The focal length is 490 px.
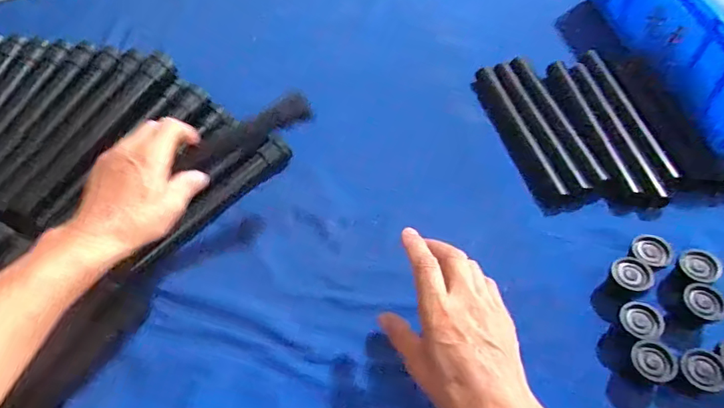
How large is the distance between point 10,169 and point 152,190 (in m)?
0.277

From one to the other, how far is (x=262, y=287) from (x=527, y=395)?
0.974ft

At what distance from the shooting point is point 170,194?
0.428 meters

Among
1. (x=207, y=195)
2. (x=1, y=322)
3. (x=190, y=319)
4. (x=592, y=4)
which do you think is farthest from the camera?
(x=592, y=4)

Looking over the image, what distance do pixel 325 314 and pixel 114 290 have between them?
224mm

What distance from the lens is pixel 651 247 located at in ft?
1.562

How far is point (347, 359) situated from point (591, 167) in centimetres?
33.5

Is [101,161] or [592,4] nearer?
[101,161]

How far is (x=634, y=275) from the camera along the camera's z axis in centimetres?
46.1

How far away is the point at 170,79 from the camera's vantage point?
61.6 centimetres

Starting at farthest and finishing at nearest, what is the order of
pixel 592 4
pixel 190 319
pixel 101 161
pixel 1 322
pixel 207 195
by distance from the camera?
pixel 592 4 > pixel 207 195 > pixel 190 319 > pixel 101 161 > pixel 1 322

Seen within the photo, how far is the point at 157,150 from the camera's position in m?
0.430

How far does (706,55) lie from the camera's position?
54.6 centimetres

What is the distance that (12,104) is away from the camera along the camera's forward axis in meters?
0.605

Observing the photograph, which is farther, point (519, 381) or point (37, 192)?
point (37, 192)

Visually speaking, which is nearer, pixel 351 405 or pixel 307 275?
pixel 351 405

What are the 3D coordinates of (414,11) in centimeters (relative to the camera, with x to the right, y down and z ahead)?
(7.9, -29.6, 77.2)

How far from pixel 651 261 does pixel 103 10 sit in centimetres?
89.0

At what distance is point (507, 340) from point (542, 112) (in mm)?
338

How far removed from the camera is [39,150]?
573 mm

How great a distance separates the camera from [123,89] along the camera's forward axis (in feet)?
1.960

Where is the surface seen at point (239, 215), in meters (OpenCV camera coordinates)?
(-0.143, 0.013, 0.566)

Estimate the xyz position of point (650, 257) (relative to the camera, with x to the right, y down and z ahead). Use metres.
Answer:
(0.271, 0.051, 0.470)
